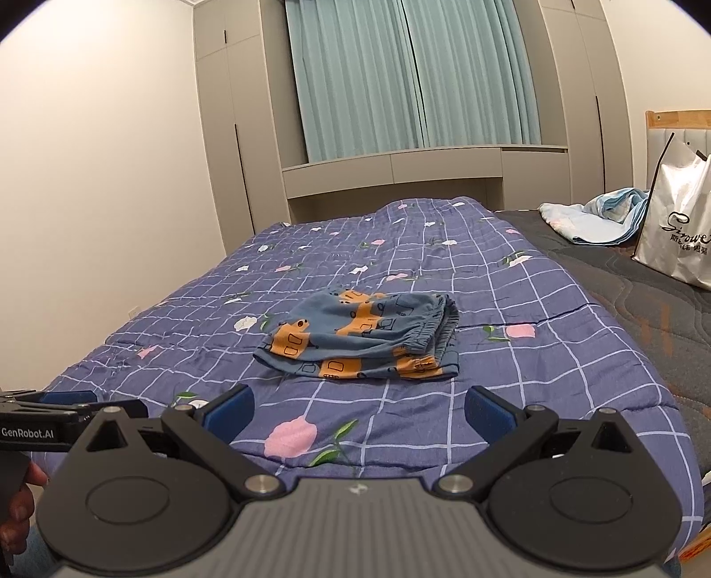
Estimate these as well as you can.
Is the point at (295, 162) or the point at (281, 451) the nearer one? point at (281, 451)
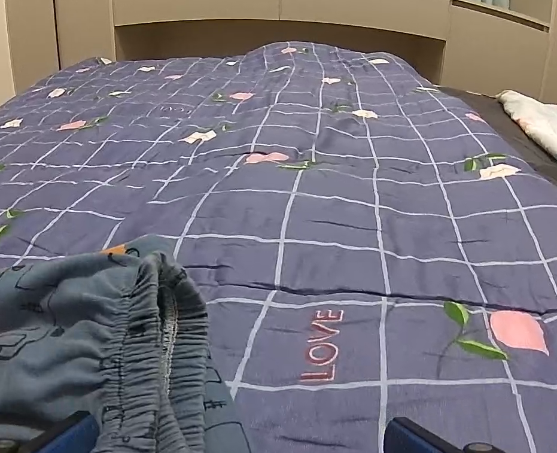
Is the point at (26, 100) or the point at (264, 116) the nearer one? point at (264, 116)
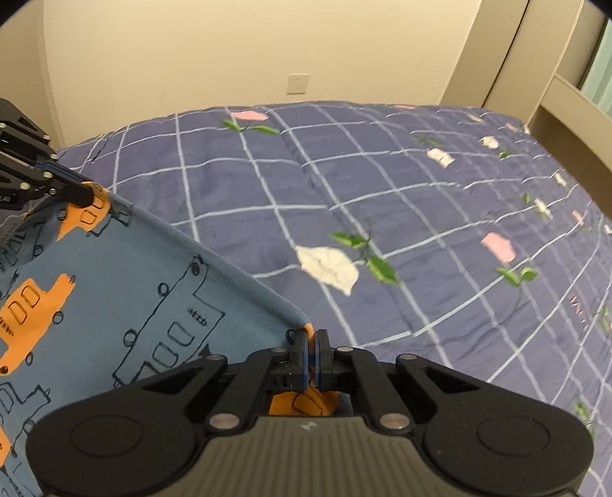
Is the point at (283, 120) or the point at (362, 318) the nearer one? point at (362, 318)
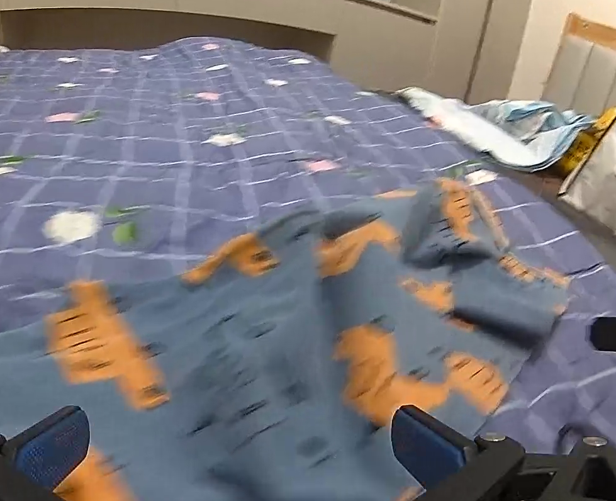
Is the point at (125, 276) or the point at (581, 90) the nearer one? point at (125, 276)
